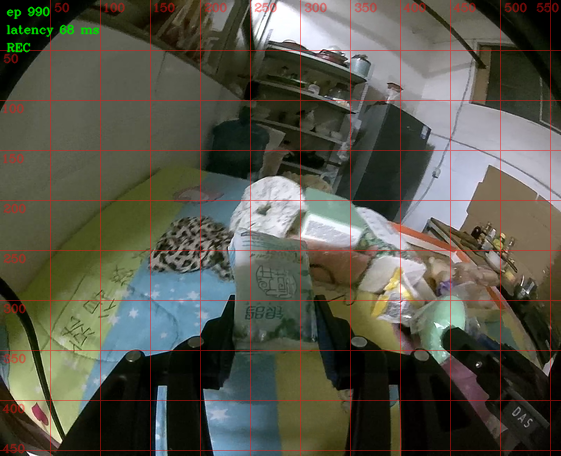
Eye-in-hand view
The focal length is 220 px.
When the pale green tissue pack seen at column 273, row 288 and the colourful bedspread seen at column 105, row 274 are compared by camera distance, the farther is the colourful bedspread.
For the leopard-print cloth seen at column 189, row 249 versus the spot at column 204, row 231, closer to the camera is the leopard-print cloth seen at column 189, row 249.
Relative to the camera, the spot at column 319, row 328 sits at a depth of 0.099 meters.
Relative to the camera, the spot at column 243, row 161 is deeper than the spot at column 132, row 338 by 0.805 meters.
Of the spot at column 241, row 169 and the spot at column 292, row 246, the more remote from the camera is the spot at column 241, row 169.
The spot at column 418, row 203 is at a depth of 1.928 meters.
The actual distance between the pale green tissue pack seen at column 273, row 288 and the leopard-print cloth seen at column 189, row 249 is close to 0.105 meters.
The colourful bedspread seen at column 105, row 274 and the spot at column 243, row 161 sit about 0.873 meters from each other.
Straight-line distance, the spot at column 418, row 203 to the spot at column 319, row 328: 2.402 meters.
